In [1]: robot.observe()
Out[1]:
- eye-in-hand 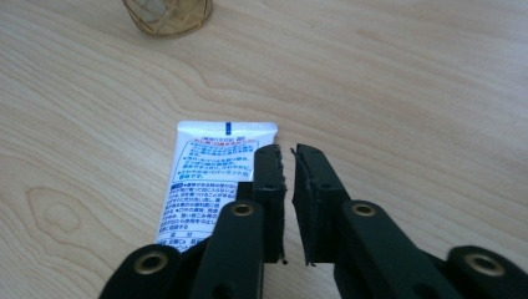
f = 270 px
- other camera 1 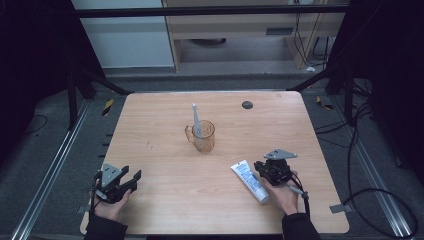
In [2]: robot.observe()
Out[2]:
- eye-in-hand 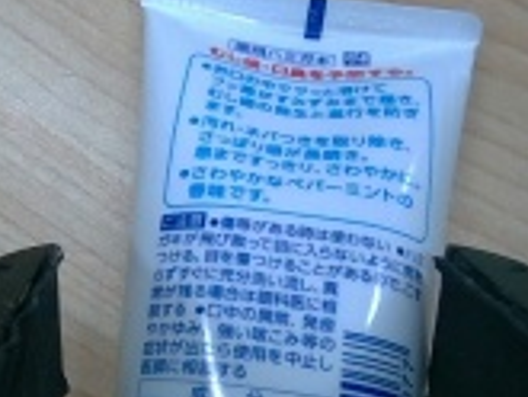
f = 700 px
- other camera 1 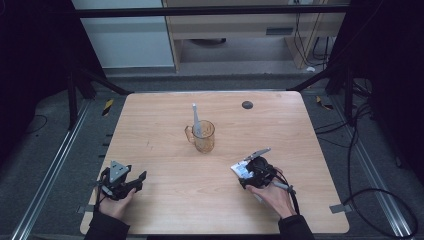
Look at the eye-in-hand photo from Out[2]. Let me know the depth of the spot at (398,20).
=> I'd say 0.130 meters.
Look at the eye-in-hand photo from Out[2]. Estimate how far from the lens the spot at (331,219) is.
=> Looks like 0.104 meters.
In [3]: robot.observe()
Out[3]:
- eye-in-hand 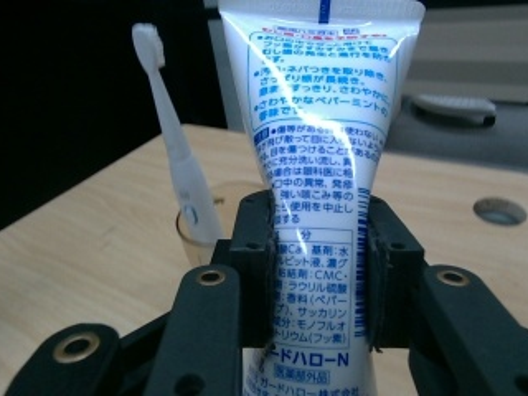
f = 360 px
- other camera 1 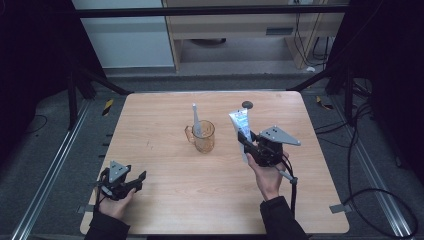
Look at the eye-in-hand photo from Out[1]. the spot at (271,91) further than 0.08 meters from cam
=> Yes.
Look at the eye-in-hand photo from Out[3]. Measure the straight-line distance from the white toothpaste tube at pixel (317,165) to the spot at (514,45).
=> It comes to 1.312 meters.
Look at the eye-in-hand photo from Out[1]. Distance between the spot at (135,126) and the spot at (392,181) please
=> Just about 0.163 meters.
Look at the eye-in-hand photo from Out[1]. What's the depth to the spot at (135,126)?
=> Somewhere near 0.180 meters.
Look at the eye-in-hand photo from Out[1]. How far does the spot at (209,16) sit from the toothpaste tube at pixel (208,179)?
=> It comes to 0.173 meters.
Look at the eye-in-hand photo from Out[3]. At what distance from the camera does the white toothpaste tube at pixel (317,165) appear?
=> Close to 0.089 meters.
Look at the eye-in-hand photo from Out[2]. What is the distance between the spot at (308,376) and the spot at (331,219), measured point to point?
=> The distance is about 0.024 meters.
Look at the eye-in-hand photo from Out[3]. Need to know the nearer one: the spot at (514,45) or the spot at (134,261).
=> Looks like the spot at (134,261).
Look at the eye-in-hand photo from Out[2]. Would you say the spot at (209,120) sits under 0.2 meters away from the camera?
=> Yes.
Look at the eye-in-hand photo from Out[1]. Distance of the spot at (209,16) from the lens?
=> Maybe 0.240 meters.
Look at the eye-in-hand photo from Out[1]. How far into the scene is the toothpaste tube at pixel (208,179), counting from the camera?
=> I'd say 0.132 meters.
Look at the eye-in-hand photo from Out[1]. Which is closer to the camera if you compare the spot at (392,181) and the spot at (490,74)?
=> It looks like the spot at (392,181) is nearer.
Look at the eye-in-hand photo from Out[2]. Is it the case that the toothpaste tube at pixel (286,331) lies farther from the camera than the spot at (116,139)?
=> No.
